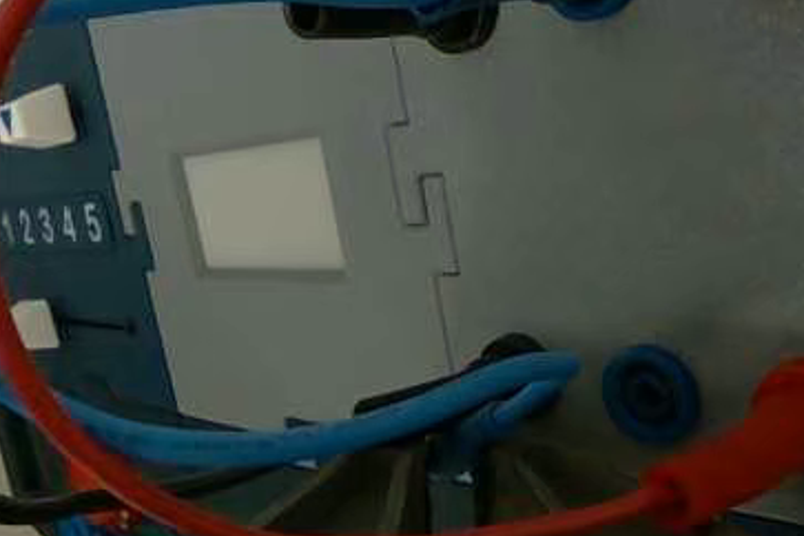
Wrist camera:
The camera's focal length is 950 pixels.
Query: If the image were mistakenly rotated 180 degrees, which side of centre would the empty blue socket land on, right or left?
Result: left
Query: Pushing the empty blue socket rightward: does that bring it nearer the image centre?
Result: no
